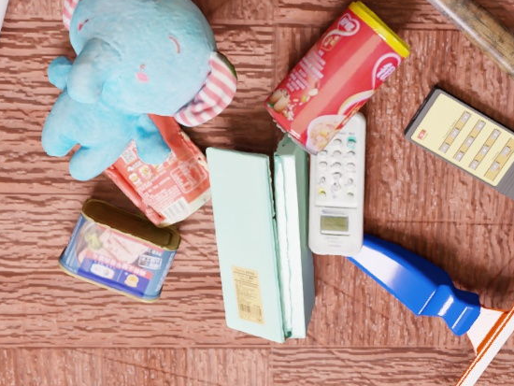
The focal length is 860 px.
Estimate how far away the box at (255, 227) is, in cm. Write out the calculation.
Opposite edges: (257, 153), (277, 341)
Actual size parallel to the image plane ≈ 17.4 cm
Apparent size = √((277 - 257)² + (341 - 153)²) = 189 px
Depth = focal length × actual size / apparent size = 860 × 17.4 / 189 = 79.2 cm
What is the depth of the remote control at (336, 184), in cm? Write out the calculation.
Opposite edges: (355, 113), (352, 256)
Actual size parallel to the image plane ≈ 13.1 cm
Apparent size = √((355 - 352)² + (256 - 113)²) = 143 px
Depth = focal length × actual size / apparent size = 860 × 13.1 / 143 = 78.8 cm
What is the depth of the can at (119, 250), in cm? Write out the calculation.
Opposite edges: (72, 232), (168, 270)
Actual size parallel to the image plane ≈ 9.6 cm
Apparent size = √((168 - 72)² + (270 - 232)²) = 103 px
Depth = focal length × actual size / apparent size = 860 × 9.6 / 103 = 80.2 cm
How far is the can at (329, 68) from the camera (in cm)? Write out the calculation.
Opposite edges: (385, 23), (286, 133)
Actual size parallel to the image plane ≈ 12.7 cm
Apparent size = √((385 - 286)² + (133 - 23)²) = 148 px
Depth = focal length × actual size / apparent size = 860 × 12.7 / 148 = 73.8 cm
